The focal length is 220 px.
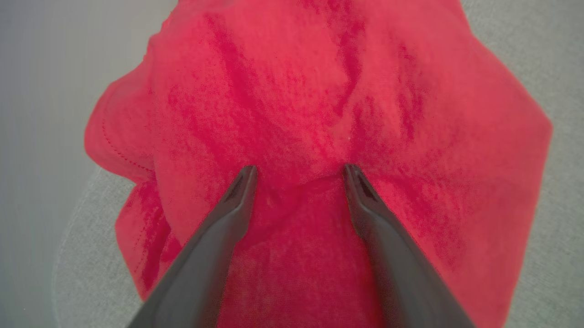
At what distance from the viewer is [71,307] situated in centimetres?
14.4

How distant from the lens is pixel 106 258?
141 mm

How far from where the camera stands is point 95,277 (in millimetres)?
141

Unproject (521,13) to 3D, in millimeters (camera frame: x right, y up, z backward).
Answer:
(169, 105, -153)

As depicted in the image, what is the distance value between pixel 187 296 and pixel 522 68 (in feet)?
0.740

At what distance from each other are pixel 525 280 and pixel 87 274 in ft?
0.901

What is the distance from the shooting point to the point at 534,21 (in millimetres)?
152

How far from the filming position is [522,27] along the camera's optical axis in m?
0.150

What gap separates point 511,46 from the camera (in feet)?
0.483

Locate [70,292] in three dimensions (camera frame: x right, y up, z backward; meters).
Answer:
(-0.155, -0.096, -0.146)

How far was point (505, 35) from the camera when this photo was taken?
149 mm

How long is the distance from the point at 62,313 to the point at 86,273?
1.60 inches

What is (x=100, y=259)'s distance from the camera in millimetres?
142
